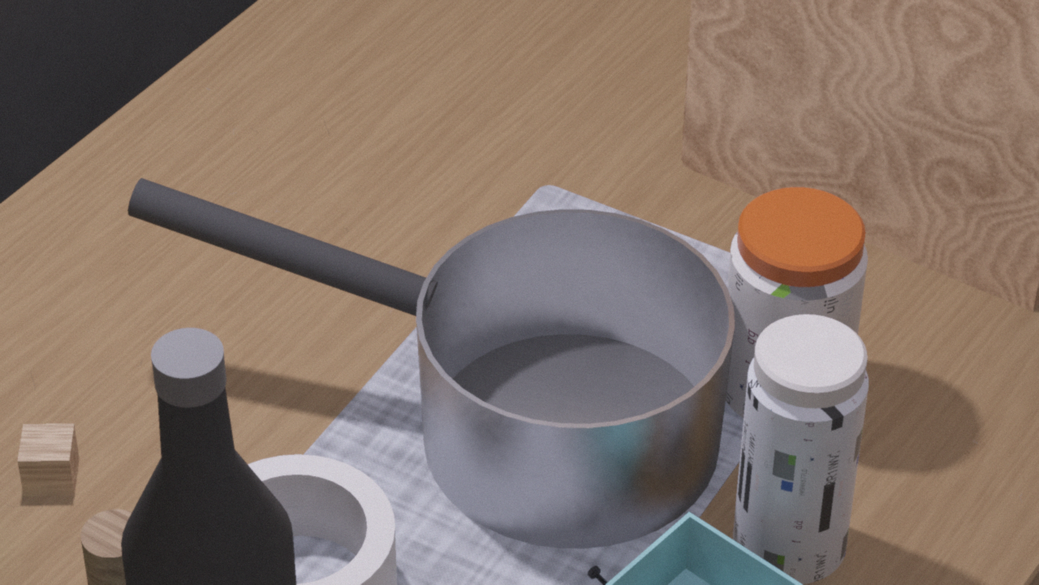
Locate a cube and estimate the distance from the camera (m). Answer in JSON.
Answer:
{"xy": [48, 460], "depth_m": 1.441}

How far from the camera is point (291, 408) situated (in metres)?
1.510

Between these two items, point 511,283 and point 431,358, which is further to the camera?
point 511,283

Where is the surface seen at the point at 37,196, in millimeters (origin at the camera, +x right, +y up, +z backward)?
(-295, 59, -1642)

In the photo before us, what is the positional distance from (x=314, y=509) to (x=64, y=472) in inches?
5.52

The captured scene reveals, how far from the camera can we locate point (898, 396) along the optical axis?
4.991 ft

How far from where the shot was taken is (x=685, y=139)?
1652 mm

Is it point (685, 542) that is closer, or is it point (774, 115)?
point (685, 542)

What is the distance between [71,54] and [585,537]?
1.890 feet

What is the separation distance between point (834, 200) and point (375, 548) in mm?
315

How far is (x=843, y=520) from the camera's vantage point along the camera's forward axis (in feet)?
4.569

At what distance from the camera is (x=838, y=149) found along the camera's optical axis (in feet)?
5.200

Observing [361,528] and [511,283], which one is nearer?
[361,528]

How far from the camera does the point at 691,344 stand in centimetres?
150.4

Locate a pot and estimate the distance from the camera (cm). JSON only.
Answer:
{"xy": [538, 355], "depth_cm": 153.6}

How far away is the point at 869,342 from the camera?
1553 mm

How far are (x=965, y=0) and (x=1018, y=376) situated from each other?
0.729 ft

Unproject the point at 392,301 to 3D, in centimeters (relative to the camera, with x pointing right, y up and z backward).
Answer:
(-6.9, -0.5, -144.7)

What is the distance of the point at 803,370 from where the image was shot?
1.325m
